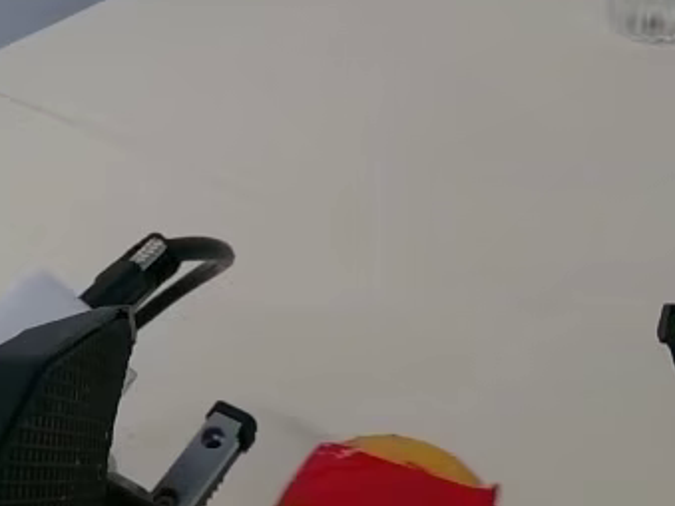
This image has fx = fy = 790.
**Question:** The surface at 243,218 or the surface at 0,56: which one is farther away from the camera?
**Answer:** the surface at 0,56

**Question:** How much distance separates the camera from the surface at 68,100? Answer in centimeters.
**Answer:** 59.9 centimetres

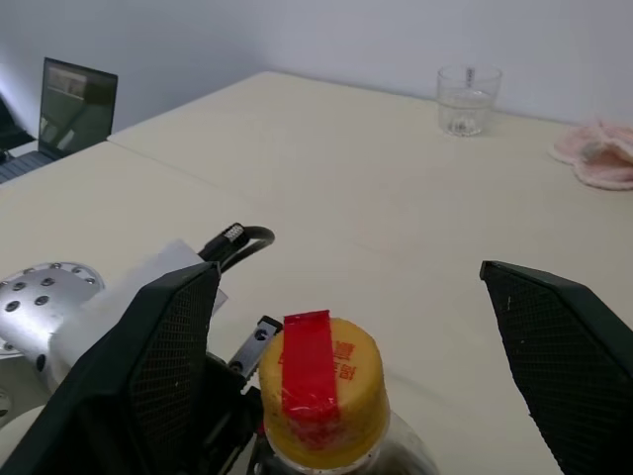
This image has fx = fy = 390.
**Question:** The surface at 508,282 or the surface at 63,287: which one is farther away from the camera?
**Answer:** the surface at 63,287

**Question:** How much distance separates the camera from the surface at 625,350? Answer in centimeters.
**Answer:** 6.1 centimetres

